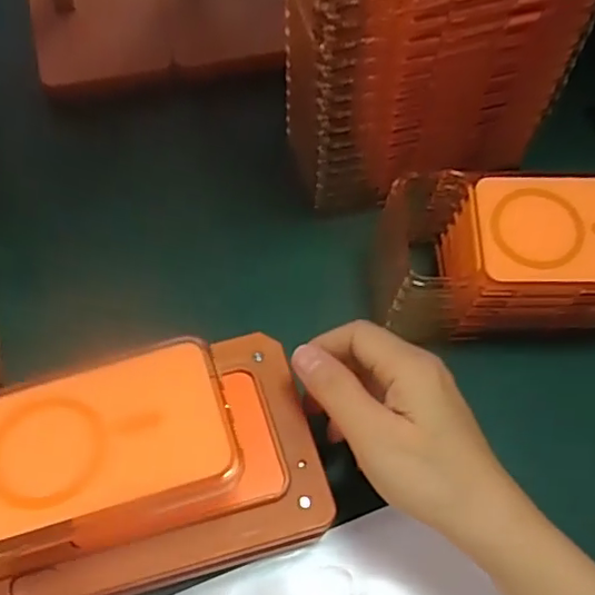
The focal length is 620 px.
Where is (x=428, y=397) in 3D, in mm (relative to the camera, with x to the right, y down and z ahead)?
(59, 49, 283)

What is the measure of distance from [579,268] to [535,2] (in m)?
0.138

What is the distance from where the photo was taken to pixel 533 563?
0.842 feet

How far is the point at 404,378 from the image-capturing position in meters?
0.291

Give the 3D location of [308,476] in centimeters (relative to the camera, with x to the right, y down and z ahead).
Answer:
(0.5, 9.5, 30.7)

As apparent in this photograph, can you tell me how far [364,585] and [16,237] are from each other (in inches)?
16.34

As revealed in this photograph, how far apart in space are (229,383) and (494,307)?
17.0 cm

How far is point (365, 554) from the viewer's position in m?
0.346

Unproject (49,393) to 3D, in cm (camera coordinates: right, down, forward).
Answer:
(-11.3, 4.6, 27.4)

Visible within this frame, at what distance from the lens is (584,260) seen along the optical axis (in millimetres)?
384

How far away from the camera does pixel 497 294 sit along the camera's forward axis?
378mm

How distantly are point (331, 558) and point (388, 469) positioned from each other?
104 millimetres

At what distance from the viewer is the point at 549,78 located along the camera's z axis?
442 mm

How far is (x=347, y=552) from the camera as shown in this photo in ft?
1.136

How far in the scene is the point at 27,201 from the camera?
54.7cm

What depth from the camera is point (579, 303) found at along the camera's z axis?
1.258 ft
